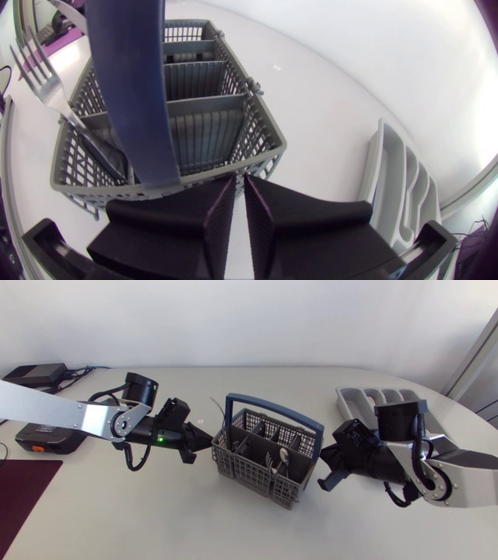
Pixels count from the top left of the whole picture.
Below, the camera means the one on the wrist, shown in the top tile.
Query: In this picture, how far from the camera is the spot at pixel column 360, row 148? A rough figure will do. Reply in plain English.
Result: From the viewpoint of this photo, the spot at pixel column 360, row 148 is 300 mm away.
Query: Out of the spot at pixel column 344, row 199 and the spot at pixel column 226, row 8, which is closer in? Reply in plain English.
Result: Comparing the spot at pixel column 344, row 199 and the spot at pixel column 226, row 8, the smaller distance from the camera belongs to the spot at pixel column 344, row 199.
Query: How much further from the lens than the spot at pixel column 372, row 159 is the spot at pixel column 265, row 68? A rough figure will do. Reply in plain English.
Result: Behind the spot at pixel column 372, row 159, at a greater camera distance, sits the spot at pixel column 265, row 68, by 140 mm.
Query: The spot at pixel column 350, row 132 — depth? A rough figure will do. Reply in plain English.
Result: Relative to the camera, the spot at pixel column 350, row 132 sits at a depth of 323 mm.
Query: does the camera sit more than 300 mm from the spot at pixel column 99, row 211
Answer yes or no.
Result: no
